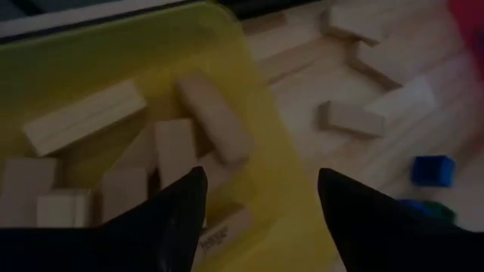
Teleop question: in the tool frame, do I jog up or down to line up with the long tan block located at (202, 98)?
up
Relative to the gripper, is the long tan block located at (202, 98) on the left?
yes
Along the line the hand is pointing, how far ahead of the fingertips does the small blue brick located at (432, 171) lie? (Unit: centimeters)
15.1cm
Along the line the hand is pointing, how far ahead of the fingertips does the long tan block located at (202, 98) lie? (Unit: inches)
3.5in
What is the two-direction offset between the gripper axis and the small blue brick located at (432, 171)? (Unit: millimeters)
right by 205mm, down by 74mm
